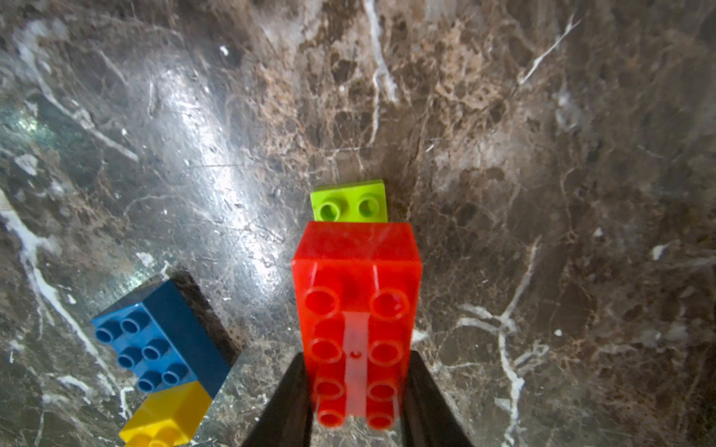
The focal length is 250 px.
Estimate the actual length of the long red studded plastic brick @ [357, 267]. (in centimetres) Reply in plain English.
The length of the long red studded plastic brick @ [357, 267] is about 6.4 cm.
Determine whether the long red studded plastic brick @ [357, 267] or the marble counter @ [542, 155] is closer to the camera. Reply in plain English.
Weighing the long red studded plastic brick @ [357, 267] against the marble counter @ [542, 155] for camera distance, the nearer is the long red studded plastic brick.
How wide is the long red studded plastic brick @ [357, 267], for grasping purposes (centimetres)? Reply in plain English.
The true width of the long red studded plastic brick @ [357, 267] is 3.2 cm.
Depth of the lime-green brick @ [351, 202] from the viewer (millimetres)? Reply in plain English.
The depth of the lime-green brick @ [351, 202] is 107 mm.
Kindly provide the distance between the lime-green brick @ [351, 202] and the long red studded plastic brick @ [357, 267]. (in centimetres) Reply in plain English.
The direct distance between the lime-green brick @ [351, 202] and the long red studded plastic brick @ [357, 267] works out to 4.8 cm.
